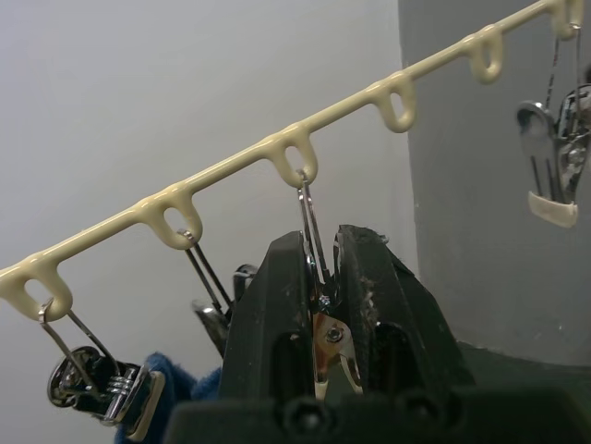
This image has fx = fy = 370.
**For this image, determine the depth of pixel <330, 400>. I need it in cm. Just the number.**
5.2

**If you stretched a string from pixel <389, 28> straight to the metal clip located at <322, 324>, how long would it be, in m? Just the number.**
0.723

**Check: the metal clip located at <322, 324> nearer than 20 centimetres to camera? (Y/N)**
Y

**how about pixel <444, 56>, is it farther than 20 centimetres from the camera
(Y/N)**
N

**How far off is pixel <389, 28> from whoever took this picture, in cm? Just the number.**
67.8

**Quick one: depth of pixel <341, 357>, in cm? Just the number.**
9.1

